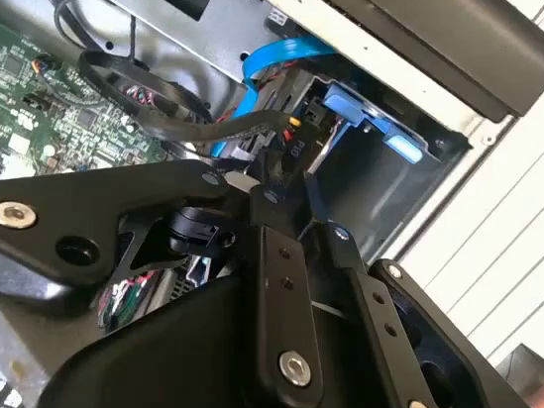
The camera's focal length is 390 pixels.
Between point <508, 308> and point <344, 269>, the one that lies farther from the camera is point <508, 308>.
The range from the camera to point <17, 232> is 6.6 centimetres.
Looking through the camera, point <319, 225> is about 12.8 centimetres away.
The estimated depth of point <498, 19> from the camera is 13.9 centimetres.
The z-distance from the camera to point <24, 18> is 27.5 centimetres.
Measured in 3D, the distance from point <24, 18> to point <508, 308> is 49.5 centimetres.
